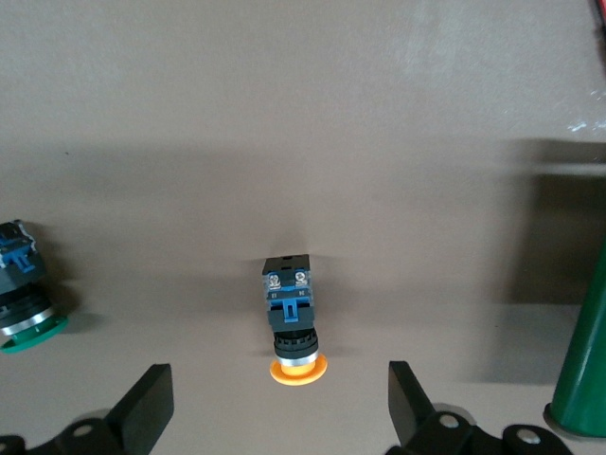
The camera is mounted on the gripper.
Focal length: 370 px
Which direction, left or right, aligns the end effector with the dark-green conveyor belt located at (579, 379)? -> Right
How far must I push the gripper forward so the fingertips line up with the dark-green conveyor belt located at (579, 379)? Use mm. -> ~45 mm
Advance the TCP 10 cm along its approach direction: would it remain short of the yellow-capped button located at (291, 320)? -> No
